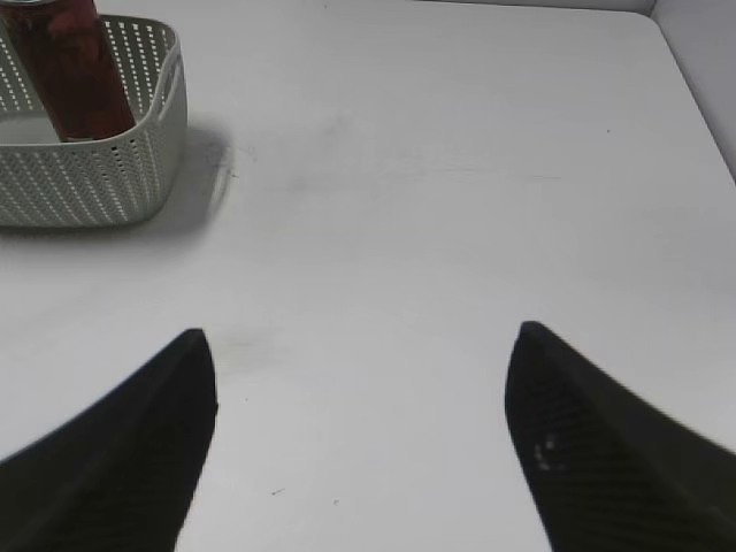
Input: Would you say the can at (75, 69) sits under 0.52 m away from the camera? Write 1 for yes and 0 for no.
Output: 1
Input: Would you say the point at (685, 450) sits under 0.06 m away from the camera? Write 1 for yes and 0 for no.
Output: 0
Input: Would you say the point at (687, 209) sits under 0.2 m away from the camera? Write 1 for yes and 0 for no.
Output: 0
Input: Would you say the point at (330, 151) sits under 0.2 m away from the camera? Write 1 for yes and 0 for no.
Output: 0
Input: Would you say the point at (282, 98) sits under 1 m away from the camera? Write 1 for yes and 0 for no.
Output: 1
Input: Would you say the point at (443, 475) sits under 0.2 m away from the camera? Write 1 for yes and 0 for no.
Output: 0
